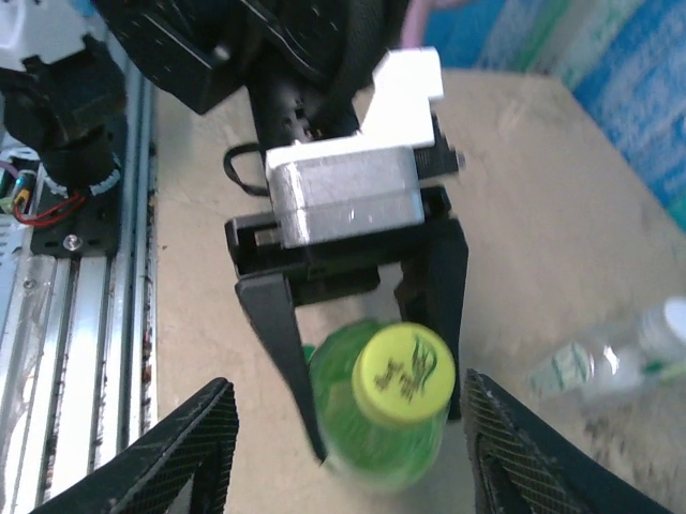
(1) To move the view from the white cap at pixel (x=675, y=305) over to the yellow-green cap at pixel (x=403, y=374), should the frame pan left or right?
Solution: left
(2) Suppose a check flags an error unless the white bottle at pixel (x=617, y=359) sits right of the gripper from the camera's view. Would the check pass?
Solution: yes
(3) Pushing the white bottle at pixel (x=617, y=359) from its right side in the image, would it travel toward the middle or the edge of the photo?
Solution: the middle
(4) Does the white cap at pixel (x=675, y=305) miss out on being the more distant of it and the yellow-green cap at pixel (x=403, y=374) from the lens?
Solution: no
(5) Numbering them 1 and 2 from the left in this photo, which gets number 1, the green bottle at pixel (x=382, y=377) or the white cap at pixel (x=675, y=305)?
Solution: the green bottle
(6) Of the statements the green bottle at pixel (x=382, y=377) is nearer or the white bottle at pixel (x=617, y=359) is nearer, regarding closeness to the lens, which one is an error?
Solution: the white bottle is nearer
